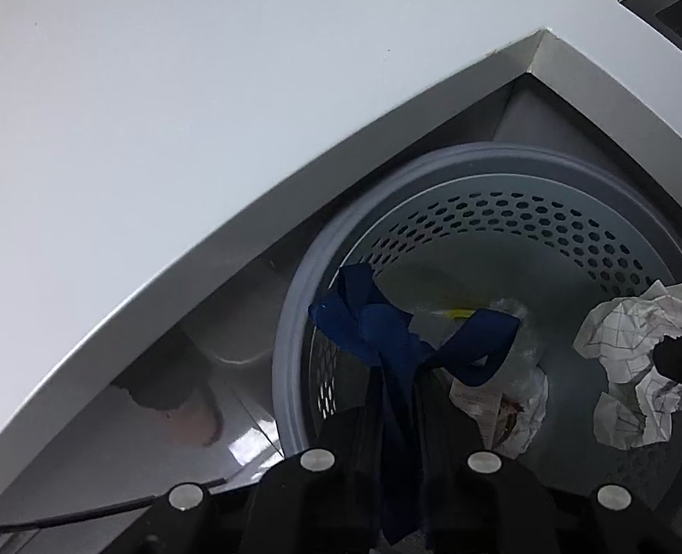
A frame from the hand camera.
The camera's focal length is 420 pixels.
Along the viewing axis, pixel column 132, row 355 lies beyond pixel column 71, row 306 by 23 mm.
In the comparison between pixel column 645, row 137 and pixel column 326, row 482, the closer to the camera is pixel column 326, row 482.
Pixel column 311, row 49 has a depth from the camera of 176 mm.
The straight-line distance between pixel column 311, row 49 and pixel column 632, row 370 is 198 mm.
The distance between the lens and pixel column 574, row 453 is 315 mm.
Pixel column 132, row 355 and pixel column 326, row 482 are 119 mm apart.
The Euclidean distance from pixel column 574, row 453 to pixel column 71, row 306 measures 388 mm.
